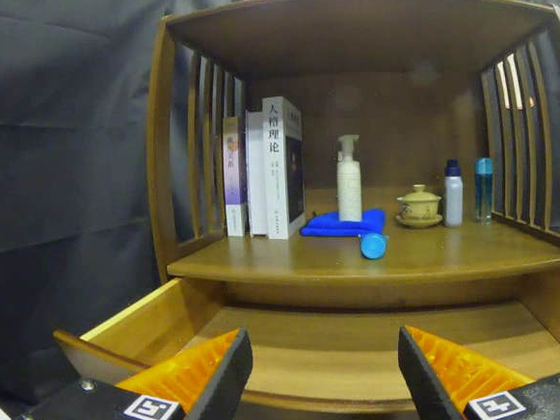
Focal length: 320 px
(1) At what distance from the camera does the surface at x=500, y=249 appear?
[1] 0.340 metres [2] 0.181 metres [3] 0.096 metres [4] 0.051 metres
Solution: [1] 0.340 metres
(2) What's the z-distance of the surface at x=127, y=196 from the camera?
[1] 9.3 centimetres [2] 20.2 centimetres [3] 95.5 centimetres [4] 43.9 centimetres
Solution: [3] 95.5 centimetres
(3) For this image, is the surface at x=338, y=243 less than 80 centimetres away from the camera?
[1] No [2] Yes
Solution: [2] Yes
